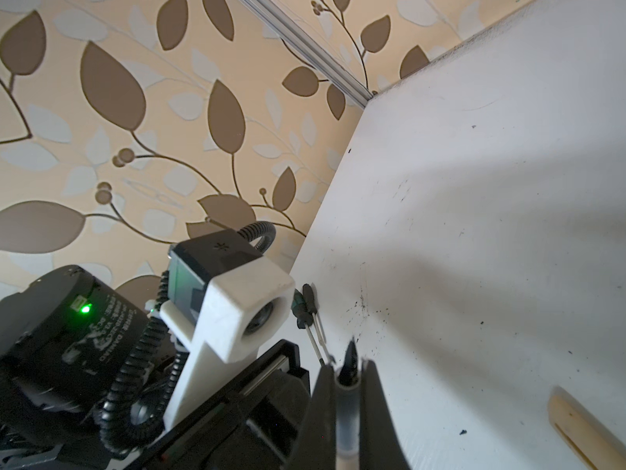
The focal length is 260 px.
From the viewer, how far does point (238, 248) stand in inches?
4.74

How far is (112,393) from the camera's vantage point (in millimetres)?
135

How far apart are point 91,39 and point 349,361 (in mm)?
751

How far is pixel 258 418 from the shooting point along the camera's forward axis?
14.0 centimetres

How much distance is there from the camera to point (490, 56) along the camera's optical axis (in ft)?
1.095

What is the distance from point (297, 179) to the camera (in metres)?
0.725

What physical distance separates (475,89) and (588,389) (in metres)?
0.344

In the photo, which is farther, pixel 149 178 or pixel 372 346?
pixel 149 178

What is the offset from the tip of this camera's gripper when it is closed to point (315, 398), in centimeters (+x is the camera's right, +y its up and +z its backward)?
(-1.0, 0.6, 2.1)

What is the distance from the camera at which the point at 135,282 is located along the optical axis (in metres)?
0.637

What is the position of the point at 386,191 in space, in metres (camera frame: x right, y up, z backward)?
(0.127, 0.069, -0.429)

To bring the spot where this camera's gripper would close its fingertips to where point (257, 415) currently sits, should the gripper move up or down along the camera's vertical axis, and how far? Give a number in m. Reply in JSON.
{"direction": "down", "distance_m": 0.037}

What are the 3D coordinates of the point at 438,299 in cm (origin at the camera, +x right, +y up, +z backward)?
(13.1, -6.2, -26.1)

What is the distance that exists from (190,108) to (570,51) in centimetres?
66.8

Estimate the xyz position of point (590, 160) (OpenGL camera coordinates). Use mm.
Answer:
(224, 56, -183)

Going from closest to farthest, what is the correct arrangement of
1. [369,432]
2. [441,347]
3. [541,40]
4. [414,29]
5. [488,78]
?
[369,432]
[441,347]
[541,40]
[488,78]
[414,29]

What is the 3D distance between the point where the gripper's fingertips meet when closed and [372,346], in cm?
24.6

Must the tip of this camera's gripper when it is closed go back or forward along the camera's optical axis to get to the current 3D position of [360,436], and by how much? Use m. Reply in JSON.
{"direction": "back", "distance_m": 0.029}

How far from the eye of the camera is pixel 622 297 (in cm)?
14.2

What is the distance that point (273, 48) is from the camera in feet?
2.172

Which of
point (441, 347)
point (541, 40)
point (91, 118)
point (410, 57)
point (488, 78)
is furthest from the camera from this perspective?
point (91, 118)

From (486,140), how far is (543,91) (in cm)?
6.6

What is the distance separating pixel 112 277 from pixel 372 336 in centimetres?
57.9

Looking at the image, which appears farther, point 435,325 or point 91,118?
point 91,118

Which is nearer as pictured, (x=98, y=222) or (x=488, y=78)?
(x=488, y=78)

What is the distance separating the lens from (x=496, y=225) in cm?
23.3

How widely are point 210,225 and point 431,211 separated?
527mm
